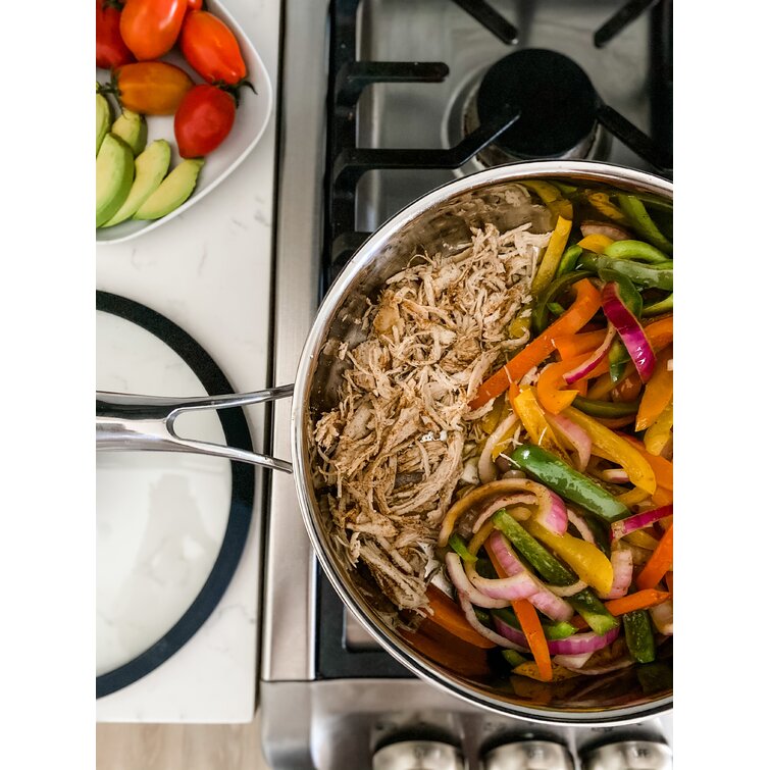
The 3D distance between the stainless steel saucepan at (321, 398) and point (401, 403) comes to 1.8 inches.
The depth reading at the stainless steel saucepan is 22.9 inches.
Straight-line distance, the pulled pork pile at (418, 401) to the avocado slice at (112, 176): 9.0 inches.
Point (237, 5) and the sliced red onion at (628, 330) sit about 12.8 inches from each other.
